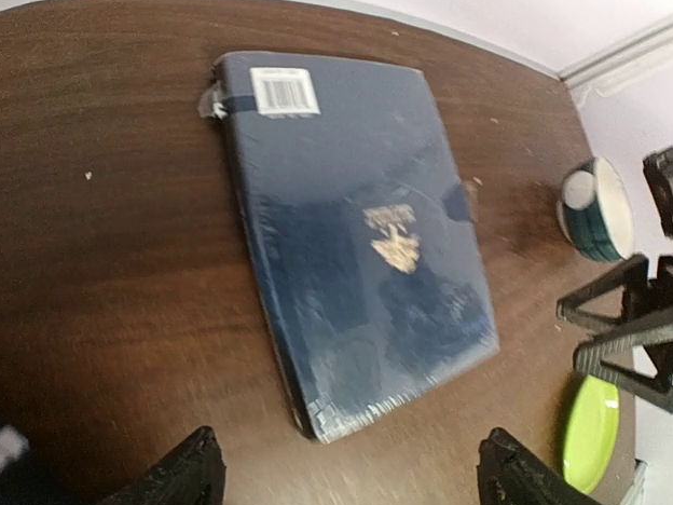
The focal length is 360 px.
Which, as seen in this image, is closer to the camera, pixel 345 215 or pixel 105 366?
pixel 105 366

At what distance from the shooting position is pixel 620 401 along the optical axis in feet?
1.25

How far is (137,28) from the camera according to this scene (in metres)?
0.18

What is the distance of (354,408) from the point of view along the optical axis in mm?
177

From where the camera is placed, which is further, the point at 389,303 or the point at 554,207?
the point at 554,207

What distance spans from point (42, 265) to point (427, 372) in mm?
217

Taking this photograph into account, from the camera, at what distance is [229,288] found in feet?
0.59

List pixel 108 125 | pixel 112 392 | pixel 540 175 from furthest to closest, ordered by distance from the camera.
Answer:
pixel 540 175 → pixel 108 125 → pixel 112 392

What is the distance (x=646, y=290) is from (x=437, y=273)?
16.5 centimetres

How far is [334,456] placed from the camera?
0.615 ft

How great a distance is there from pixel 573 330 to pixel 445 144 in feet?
0.83

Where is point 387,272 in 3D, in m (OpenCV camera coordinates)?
(0.029, 0.011, 0.201)

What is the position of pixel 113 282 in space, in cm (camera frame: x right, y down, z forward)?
(-10.8, 1.4, 15.4)

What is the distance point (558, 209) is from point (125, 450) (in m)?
0.43

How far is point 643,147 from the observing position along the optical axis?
421mm

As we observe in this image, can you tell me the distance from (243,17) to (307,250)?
0.572 ft

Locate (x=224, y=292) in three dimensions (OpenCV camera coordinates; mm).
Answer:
(-57, 20, 179)

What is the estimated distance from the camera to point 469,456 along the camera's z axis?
0.765 feet

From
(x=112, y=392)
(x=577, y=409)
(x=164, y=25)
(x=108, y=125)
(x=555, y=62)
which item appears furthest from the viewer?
(x=555, y=62)

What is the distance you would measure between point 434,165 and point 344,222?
3.31 inches

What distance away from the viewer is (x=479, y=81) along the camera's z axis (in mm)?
323

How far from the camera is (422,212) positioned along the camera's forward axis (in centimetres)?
22.0
